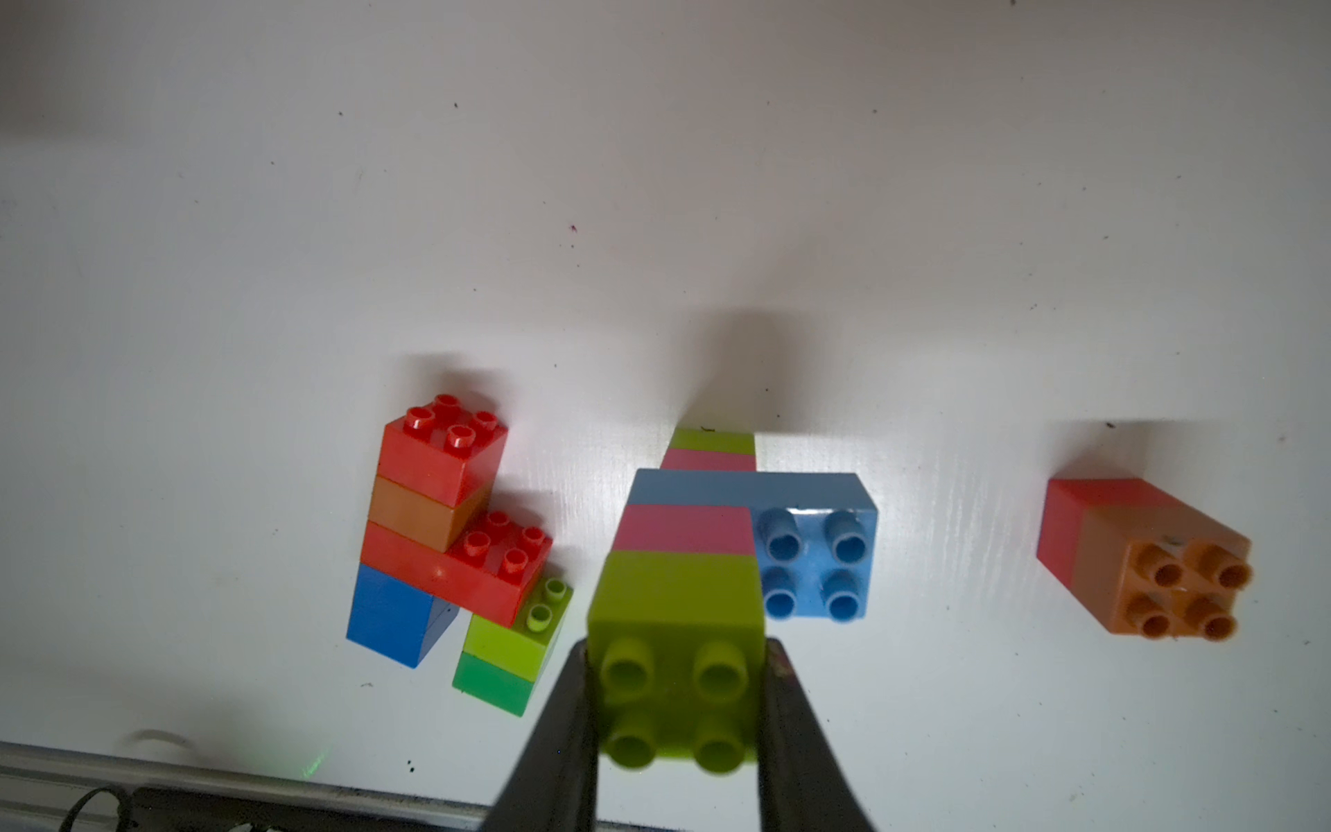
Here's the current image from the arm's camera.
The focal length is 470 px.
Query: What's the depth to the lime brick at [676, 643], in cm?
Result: roughly 7.8 cm
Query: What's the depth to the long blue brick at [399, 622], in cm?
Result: roughly 18.7 cm
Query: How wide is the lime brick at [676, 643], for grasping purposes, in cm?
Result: roughly 3.0 cm
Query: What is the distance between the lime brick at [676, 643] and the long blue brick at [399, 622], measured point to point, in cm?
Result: roughly 16.1 cm
